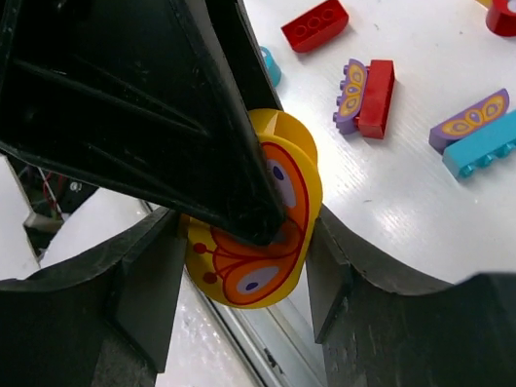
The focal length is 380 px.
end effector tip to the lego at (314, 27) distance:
0.282 m
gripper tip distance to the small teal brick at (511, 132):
0.237 m
